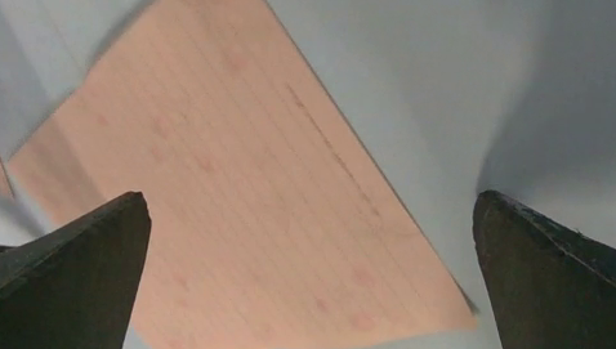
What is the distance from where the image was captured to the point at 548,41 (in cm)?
11.9

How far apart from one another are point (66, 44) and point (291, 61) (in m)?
0.105

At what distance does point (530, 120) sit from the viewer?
0.131m

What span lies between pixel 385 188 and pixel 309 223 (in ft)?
0.119

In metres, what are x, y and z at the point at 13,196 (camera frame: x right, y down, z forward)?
(-0.165, 0.012, 0.311)

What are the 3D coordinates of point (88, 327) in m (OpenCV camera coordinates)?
(-0.043, 0.030, 0.111)

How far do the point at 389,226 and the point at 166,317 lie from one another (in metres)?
0.160

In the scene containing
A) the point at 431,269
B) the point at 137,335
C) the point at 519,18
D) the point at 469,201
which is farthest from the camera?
the point at 137,335

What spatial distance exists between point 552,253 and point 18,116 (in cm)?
24.6

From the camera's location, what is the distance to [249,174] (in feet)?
0.639

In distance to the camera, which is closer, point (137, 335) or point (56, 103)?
point (56, 103)

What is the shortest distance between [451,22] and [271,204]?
95 mm

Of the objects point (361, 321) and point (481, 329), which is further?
point (361, 321)

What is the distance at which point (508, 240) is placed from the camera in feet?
0.410

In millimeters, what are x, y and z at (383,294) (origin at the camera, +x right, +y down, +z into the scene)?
(26, 41, 192)

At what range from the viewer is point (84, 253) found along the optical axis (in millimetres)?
108

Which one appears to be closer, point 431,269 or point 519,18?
point 519,18

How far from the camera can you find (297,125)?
17.1 cm

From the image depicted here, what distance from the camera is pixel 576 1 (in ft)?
0.368

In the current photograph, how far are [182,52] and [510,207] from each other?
0.113 m

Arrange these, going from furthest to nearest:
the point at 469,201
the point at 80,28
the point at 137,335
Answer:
the point at 137,335, the point at 80,28, the point at 469,201

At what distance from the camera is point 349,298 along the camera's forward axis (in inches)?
7.97

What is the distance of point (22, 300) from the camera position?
0.282 ft
